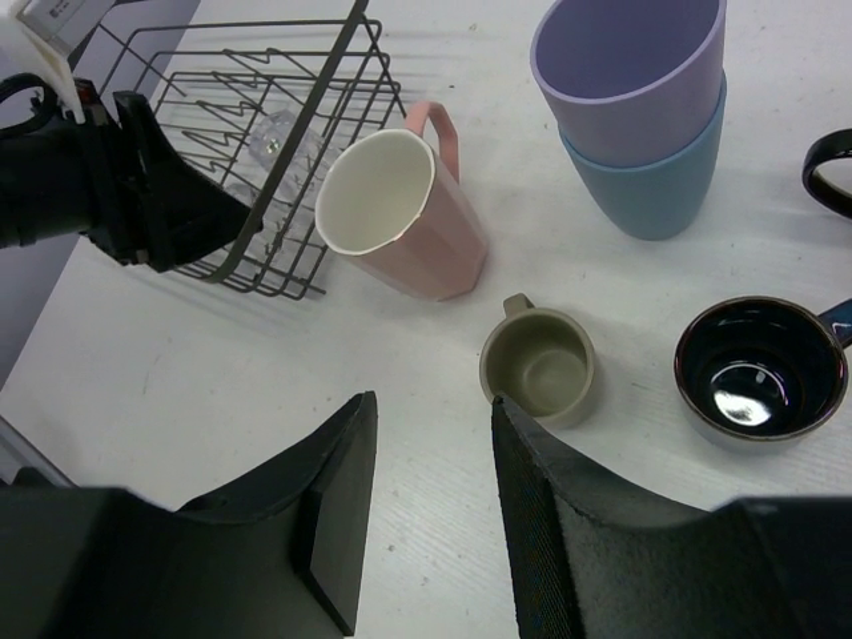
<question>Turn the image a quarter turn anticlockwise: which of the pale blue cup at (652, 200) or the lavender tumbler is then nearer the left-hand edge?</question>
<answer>The lavender tumbler</answer>
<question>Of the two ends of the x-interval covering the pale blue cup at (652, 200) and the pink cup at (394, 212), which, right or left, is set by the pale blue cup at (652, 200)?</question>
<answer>Right</answer>
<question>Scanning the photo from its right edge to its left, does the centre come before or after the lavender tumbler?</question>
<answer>After</answer>
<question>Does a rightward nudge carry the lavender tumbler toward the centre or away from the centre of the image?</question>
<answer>Away from the centre</answer>
